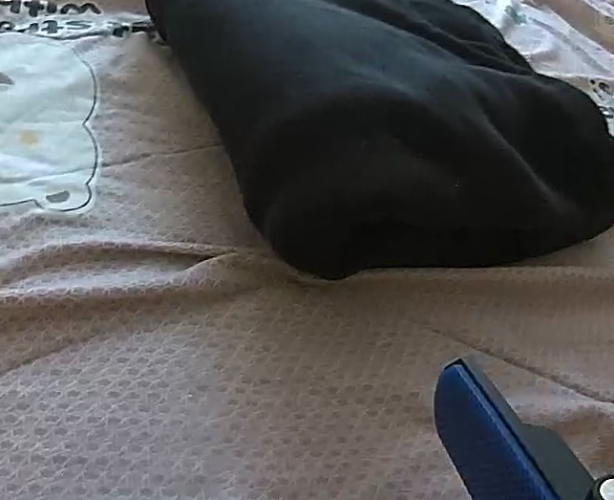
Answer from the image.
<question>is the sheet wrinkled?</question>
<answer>Yes, there are visible creases running across it.</answer>
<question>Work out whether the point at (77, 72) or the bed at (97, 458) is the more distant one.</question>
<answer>The point at (77, 72).</answer>
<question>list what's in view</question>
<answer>A folded dark fabric item, a patterned pinkish-beige sheet, and a blue and black gripper part at the edge.</answer>
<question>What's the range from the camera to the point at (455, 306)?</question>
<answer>23.1 cm.</answer>
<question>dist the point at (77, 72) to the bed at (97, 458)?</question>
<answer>21.7 cm.</answer>
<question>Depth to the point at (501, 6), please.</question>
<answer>53.1 cm.</answer>
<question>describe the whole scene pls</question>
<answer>A bundle of dark fabric lies on a wrinkled pinkish-beige sheet with a textured print. The sheet has a white cartoon animal and some lettering on it. Part of a blue and black gripper pokes in at the bottom right.</answer>
